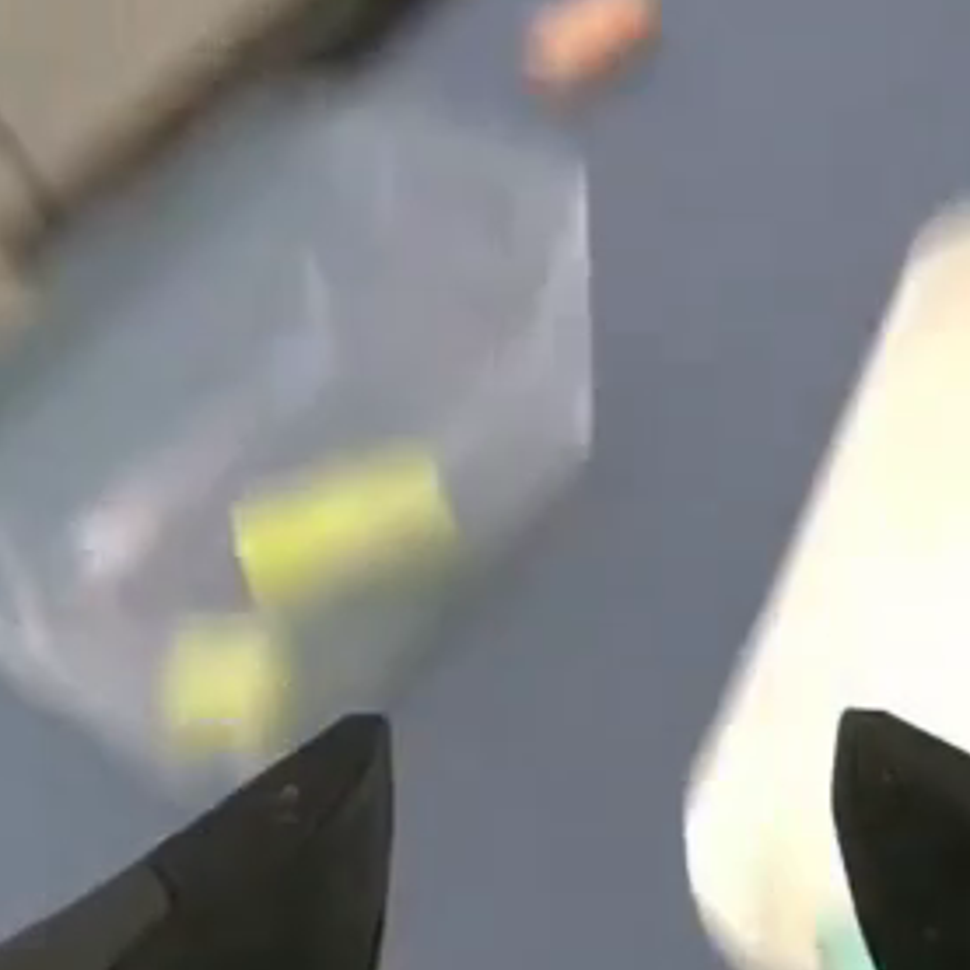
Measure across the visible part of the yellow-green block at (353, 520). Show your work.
Real size: about 6.2 cm
Endpoints: (240, 556), (447, 492)
Size in pixels = sqrt((447 - 240)^2 + (556 - 492)^2) = 217 px
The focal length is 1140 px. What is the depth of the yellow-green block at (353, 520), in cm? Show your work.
Depth = focal length * real size / size in pixels = 1140 * 6.2 / 217 = 32.6 cm
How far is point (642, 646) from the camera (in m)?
0.313
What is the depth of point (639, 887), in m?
0.271
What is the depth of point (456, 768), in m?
0.299
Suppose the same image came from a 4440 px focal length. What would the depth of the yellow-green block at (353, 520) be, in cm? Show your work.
Depth = focal length * real size / size in pixels = 4440 * 6.2 / 217 = 126.9 cm
